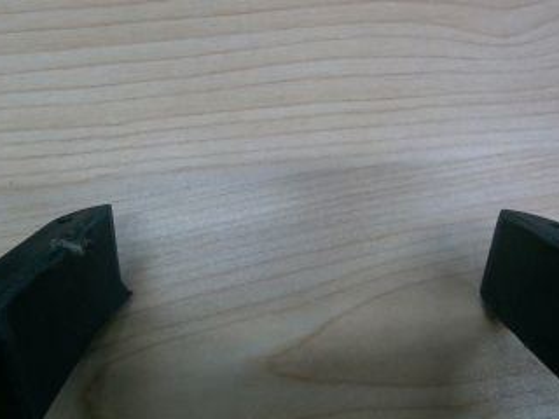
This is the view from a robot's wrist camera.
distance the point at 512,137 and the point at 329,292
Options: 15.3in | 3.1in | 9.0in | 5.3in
3.1in
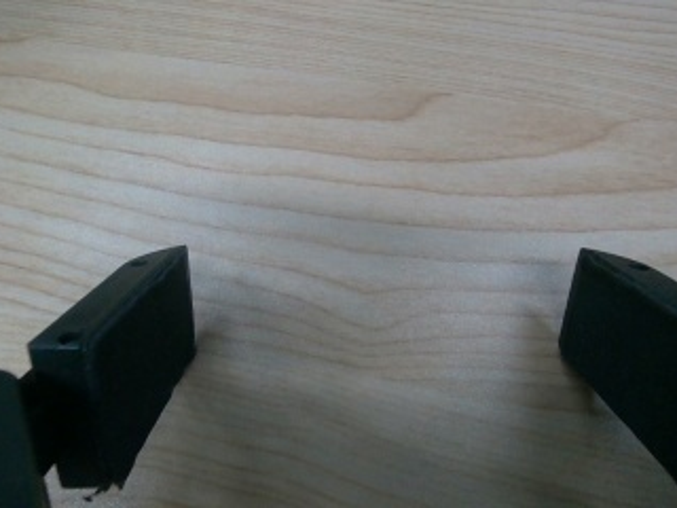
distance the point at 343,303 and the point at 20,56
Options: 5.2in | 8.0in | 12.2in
5.2in
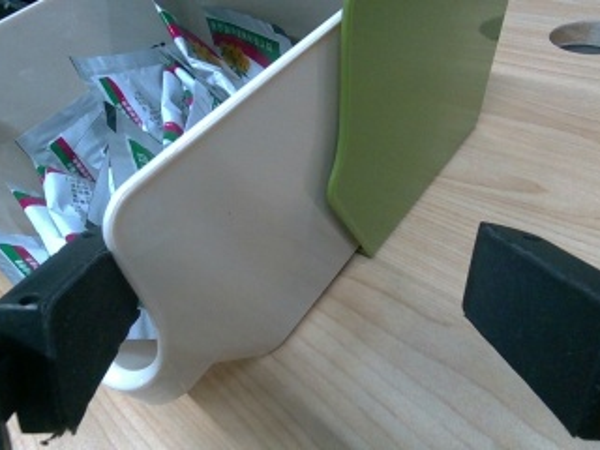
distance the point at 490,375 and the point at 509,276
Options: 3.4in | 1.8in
3.4in
